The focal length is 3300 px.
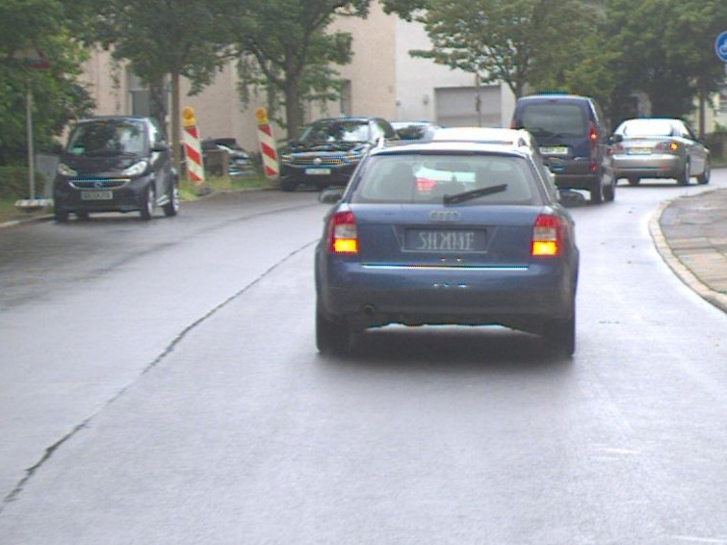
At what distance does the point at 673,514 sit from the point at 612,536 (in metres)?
0.96

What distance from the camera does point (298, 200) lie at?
6751cm

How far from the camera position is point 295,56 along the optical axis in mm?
71959

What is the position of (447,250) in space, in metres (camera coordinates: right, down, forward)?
(0.52, -0.13, 20.54)

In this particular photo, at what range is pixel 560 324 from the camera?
68.1 feet

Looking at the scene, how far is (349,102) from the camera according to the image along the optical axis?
77433mm

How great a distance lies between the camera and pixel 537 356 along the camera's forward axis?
2092cm

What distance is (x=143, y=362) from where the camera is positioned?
69.4 ft

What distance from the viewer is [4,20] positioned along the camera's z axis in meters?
49.0

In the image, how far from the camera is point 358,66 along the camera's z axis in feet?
254

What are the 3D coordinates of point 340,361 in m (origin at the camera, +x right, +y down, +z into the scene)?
(-0.15, 0.57, 21.33)

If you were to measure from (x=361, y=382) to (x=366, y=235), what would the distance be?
1419mm

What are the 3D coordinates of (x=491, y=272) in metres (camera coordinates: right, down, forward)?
(0.80, 0.00, 20.63)

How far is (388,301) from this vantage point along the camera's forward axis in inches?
820

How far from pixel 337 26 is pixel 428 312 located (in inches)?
2061
